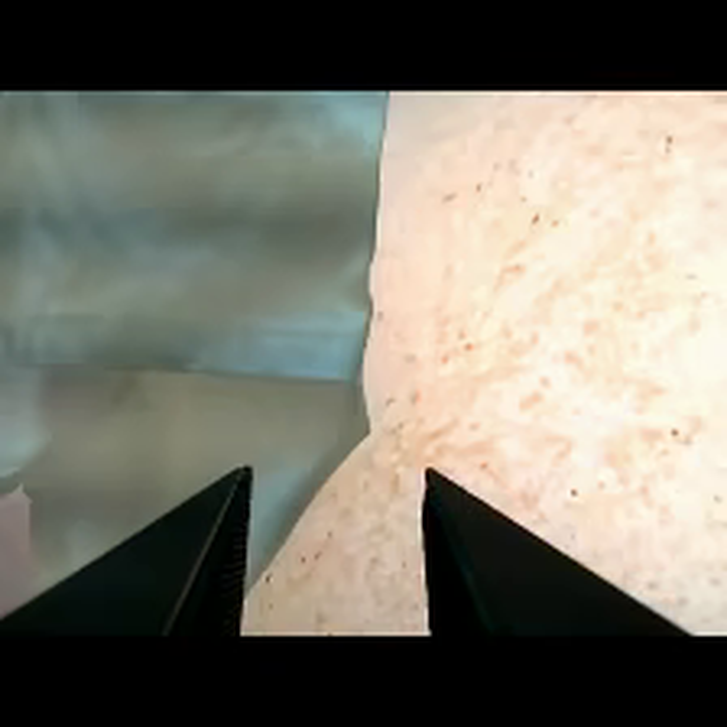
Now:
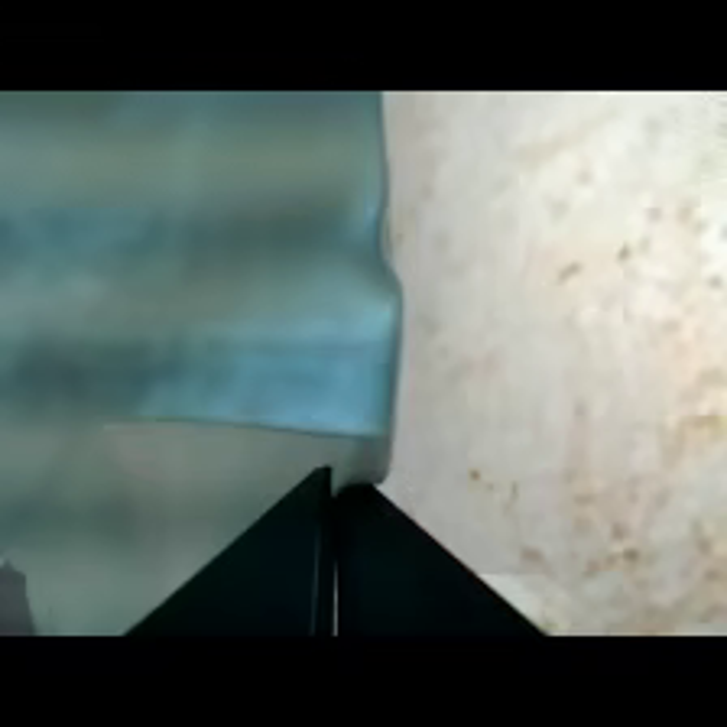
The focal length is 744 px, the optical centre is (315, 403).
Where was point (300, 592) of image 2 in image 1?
on the gripper
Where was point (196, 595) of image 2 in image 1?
on the gripper
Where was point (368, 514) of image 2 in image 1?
on the gripper
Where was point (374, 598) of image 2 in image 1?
on the gripper
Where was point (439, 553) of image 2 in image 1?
on the gripper
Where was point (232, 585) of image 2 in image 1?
on the gripper
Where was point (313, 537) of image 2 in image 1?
on the gripper
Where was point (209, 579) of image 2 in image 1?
on the gripper
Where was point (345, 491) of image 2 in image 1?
on the gripper
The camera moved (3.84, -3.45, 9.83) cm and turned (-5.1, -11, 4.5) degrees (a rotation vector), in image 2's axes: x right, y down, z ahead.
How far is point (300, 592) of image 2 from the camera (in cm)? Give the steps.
Match in image 1: it moves with the camera, so can't triangulate
Depth ~ 11.1 cm
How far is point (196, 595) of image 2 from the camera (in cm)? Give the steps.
Match in image 1: it moves with the camera, so can't triangulate
Depth ~ 10.7 cm
